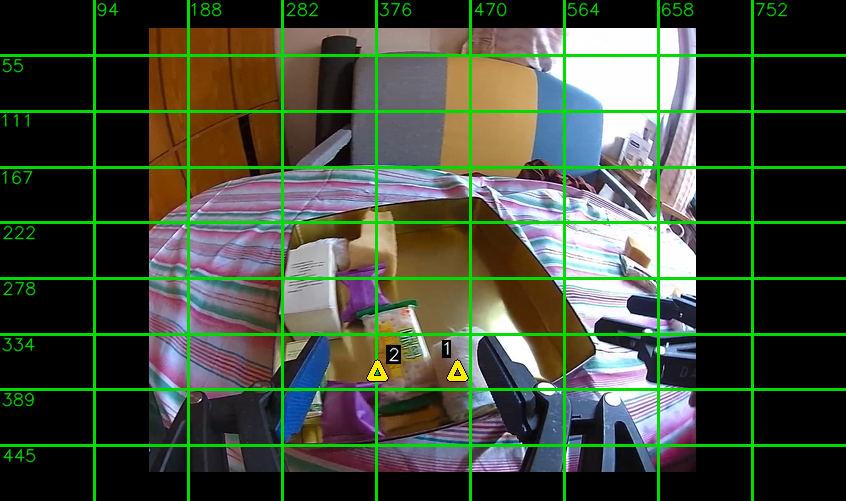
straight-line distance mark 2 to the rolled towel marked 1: 0.07m
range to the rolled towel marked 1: 0.17m
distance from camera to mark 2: 0.19m
